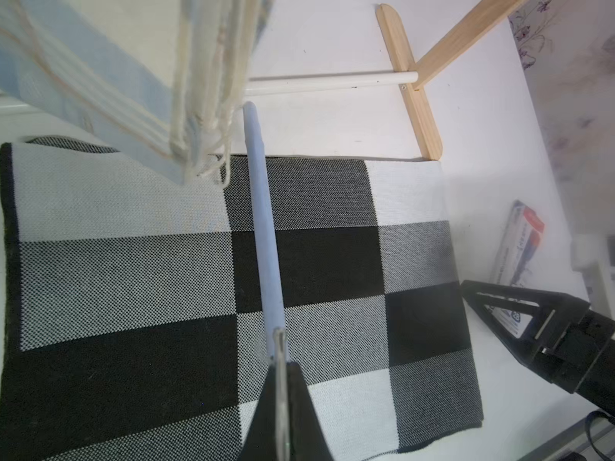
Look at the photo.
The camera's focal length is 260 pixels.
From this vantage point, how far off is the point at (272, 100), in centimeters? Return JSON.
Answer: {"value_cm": 29.1}
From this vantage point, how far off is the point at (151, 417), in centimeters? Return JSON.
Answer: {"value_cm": 19.8}
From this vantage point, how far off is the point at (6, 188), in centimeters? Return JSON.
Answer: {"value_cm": 17.8}
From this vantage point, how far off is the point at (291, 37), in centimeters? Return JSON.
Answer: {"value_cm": 31.6}
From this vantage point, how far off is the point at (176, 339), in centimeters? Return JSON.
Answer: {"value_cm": 21.3}
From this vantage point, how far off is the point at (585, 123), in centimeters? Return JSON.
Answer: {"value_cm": 52.2}
